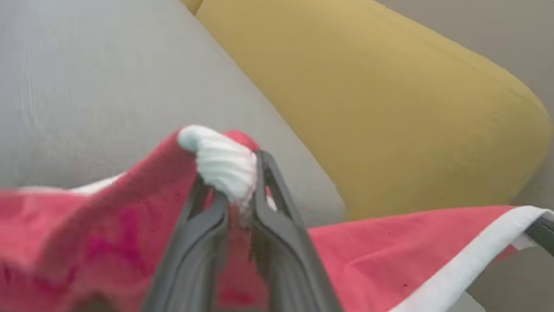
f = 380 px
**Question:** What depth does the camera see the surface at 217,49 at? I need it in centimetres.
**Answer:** From the viewpoint of this photo, the surface at 217,49 is 100.3 cm away.

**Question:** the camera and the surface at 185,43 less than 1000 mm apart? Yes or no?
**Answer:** yes

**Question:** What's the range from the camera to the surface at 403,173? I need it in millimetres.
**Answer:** The distance from the camera to the surface at 403,173 is 713 mm.

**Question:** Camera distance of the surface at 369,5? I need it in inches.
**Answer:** From the viewpoint of this photo, the surface at 369,5 is 36.7 in away.

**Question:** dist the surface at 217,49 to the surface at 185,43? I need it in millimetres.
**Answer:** From the surface at 217,49 to the surface at 185,43 it is 188 mm.

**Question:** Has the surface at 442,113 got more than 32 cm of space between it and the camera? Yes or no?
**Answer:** yes

